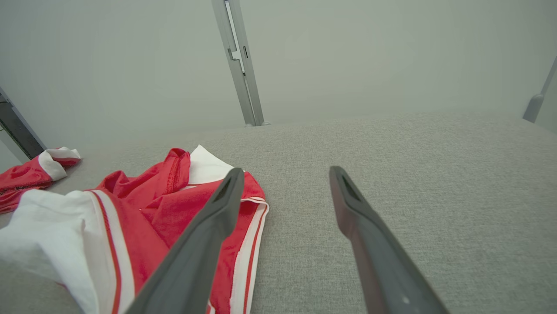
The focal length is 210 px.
Q: What's the camera depth reading for the spot at column 147, row 214?
A: Around 0.207 m
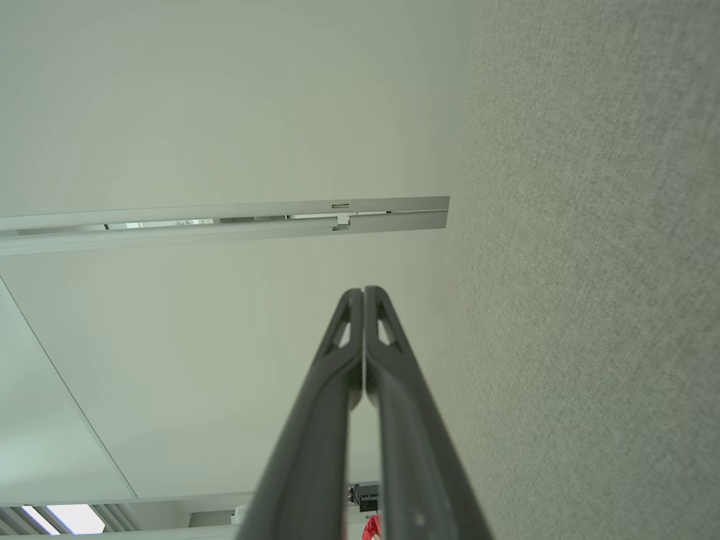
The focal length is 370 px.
Q: What's the camera depth reading for the spot at column 586, row 236?
A: Around 0.184 m
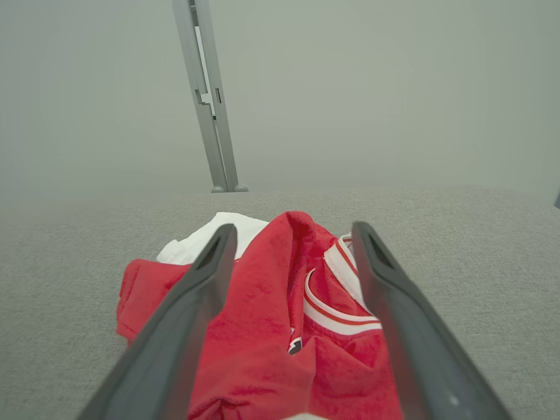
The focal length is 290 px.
Q: What's the camera depth reading for the spot at column 440, row 41?
A: Around 0.618 m
